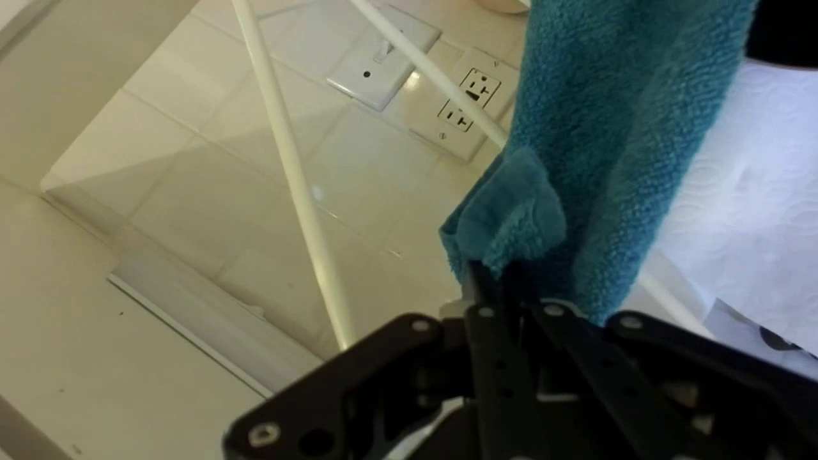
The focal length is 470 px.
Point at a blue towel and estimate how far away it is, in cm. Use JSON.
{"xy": [631, 61], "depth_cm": 15.9}
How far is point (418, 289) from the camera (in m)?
0.420
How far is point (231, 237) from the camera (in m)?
0.444
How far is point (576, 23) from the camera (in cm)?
16.0
